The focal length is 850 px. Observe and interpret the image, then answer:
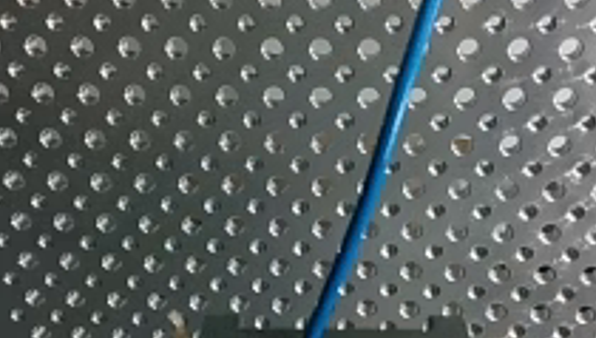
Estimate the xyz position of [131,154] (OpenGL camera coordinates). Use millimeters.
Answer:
(-73, 6, -381)

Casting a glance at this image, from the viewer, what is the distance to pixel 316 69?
1.180 feet

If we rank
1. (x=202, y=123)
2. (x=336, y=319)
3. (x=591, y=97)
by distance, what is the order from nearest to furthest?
1. (x=591, y=97)
2. (x=202, y=123)
3. (x=336, y=319)

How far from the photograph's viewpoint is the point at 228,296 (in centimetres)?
40.1

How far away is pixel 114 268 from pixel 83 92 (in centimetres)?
8.4

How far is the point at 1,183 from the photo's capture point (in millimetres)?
394

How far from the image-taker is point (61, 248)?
40.1cm

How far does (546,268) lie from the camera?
0.381m

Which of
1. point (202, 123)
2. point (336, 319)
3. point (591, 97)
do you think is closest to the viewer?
point (591, 97)

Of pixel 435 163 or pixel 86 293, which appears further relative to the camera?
pixel 86 293

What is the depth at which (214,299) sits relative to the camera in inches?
15.83

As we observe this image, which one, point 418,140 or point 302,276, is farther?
point 302,276

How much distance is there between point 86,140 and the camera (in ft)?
1.253

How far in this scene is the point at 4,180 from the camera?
1.289 feet

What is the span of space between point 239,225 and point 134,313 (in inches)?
2.77

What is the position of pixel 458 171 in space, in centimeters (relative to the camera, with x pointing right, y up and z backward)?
(6.9, -0.1, -36.7)

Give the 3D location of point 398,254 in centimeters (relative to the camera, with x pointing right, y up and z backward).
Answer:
(4.6, -3.8, -38.4)

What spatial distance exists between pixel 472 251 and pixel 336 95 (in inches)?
3.72

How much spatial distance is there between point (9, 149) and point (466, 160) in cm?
20.1

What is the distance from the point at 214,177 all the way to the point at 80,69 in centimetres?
7.2

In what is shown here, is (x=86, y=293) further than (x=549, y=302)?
Yes

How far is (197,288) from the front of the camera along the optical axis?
0.401m
